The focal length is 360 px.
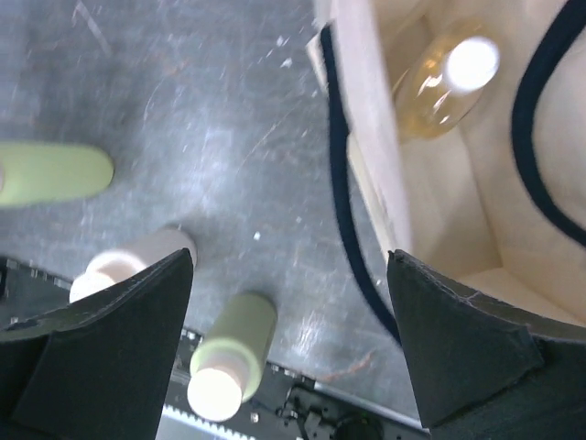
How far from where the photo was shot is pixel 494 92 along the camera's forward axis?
0.311 meters

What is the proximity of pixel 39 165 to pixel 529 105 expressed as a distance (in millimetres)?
423

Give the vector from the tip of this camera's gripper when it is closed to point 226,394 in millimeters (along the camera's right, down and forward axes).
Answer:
(-54, 129, 150)

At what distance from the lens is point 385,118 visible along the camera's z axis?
0.627 ft

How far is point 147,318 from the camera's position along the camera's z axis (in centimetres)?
10.6

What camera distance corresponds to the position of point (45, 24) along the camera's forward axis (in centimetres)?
41.8

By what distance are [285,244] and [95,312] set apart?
1.155 ft

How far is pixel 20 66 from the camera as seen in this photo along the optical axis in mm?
429

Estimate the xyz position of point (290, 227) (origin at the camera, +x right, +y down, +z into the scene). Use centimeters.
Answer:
(-0.3, 0.8, 43.2)

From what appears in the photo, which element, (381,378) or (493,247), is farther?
(381,378)

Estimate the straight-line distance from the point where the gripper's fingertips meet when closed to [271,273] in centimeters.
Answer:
29.9

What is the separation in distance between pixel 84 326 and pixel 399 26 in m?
0.405

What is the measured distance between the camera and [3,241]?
1.538ft

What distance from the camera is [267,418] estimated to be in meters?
0.470

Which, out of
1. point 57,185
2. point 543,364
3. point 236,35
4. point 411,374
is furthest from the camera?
point 236,35

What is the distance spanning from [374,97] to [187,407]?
1.545 feet

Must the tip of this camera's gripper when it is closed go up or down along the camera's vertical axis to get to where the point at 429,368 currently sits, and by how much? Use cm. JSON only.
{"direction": "down", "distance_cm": 2.6}

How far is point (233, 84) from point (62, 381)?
39.2 centimetres

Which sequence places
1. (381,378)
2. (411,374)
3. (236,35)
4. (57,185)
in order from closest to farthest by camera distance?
(411,374)
(57,185)
(236,35)
(381,378)

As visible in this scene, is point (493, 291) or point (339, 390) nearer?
point (493, 291)

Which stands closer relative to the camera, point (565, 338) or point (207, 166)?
point (565, 338)

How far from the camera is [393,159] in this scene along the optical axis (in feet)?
0.626

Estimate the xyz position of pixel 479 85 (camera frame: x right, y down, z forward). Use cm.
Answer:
(11.7, -8.5, 22.2)

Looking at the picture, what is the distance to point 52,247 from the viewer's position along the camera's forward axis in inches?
18.26

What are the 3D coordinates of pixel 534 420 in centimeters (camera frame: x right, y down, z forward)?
(4.3, 3.6, 6.3)

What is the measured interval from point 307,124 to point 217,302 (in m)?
0.247

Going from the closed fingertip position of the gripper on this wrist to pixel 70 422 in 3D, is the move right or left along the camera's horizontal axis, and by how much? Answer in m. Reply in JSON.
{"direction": "left", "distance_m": 0.044}
